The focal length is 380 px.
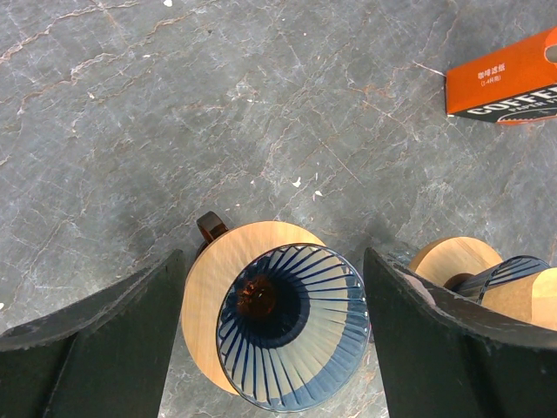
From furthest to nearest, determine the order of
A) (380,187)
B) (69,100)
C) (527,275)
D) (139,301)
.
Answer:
(380,187), (69,100), (527,275), (139,301)

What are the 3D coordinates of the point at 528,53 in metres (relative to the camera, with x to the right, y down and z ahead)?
(0.237, -0.147, 0.353)

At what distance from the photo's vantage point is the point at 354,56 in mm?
408

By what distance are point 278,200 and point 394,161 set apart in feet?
0.479

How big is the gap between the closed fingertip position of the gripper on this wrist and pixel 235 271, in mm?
105

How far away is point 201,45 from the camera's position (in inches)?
13.70

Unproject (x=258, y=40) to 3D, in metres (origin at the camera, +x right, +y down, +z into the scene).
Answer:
(-0.020, -0.165, 0.368)

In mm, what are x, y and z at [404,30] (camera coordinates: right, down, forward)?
(146, -207, 435)

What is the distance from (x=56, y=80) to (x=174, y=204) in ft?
0.449

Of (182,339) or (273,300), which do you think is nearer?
(273,300)

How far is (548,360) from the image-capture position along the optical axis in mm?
47

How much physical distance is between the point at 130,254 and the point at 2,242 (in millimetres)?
93

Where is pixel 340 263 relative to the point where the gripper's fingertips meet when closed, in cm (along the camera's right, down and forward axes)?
(4.1, 1.5, 8.3)

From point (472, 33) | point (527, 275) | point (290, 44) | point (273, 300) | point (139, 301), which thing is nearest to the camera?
point (139, 301)

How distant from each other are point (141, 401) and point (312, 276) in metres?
0.166

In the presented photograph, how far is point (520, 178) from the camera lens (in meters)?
0.491

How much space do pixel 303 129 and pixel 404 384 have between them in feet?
1.009

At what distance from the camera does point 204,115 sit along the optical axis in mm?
345

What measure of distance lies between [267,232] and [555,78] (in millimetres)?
297

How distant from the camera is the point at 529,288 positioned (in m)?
0.222

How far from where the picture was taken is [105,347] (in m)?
0.079

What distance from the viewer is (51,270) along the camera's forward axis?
0.967 feet

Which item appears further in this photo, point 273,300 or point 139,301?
point 273,300

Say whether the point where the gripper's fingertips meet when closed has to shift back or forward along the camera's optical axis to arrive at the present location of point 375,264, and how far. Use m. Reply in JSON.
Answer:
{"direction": "back", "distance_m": 0.019}

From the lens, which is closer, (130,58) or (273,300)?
(273,300)

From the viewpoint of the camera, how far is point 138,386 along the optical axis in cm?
9.8

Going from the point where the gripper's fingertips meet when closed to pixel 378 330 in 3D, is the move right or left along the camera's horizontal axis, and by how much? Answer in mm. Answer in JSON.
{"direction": "right", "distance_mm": 36}
